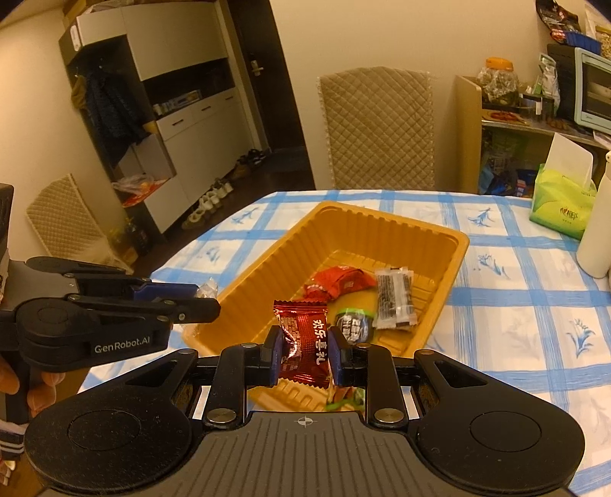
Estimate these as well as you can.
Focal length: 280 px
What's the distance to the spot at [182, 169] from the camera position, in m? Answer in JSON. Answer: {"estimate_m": 2.12}
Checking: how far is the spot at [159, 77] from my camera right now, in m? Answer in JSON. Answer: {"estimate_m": 1.72}
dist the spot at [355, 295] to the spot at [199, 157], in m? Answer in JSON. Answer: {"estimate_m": 2.38}
